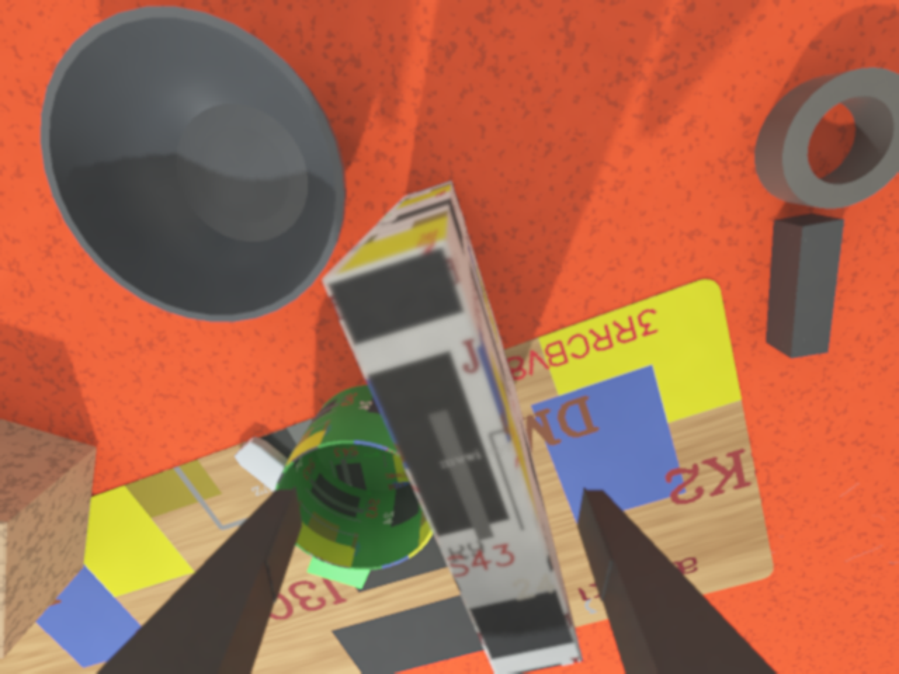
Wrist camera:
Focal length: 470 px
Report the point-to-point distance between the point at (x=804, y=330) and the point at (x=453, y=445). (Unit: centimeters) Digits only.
20.2

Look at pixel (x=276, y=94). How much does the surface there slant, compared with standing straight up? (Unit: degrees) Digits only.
39

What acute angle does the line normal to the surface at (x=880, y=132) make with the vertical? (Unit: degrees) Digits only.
90

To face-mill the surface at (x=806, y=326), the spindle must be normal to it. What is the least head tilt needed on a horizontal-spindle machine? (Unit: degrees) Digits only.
90

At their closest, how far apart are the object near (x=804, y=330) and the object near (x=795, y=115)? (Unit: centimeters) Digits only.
0.5

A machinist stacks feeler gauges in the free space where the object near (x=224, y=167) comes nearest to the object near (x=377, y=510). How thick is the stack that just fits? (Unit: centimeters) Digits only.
5.7

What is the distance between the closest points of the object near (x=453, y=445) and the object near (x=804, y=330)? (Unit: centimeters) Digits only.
12.7

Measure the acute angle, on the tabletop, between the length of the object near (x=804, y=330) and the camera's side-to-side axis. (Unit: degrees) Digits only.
79

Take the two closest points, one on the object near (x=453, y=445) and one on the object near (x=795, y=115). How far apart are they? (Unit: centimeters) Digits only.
12.7

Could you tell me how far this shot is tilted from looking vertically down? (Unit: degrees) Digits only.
22

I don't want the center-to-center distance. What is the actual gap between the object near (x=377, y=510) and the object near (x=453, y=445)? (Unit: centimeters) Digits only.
2.4

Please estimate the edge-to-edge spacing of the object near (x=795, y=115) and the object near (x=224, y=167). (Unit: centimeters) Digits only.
17.0

